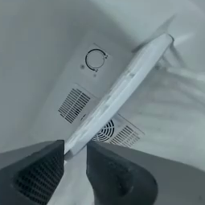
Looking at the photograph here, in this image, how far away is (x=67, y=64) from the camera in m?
0.240

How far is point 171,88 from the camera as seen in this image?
22.3 cm

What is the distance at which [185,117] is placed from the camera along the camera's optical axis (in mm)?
242

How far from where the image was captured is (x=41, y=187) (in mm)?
72

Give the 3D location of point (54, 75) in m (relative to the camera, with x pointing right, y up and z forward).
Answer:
(-0.103, 0.057, 0.241)

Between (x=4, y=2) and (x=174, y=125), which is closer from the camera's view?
(x=4, y=2)

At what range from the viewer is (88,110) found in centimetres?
27.4

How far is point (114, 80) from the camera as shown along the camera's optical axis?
0.792 ft

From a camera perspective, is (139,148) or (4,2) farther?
(139,148)

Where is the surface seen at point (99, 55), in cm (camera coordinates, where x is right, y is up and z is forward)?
(-0.5, 9.1, 22.8)

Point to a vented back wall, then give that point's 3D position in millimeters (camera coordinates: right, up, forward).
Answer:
(78,102), at (-54, -1, 272)

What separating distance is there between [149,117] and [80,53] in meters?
0.193

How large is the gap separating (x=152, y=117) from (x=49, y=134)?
0.866ft

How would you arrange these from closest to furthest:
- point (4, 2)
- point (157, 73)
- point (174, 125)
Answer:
point (4, 2) < point (157, 73) < point (174, 125)

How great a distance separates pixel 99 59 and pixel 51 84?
0.403 feet

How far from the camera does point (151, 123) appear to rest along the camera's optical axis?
26.1 cm

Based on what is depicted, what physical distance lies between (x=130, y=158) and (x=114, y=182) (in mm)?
20

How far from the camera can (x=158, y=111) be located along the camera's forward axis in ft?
0.812
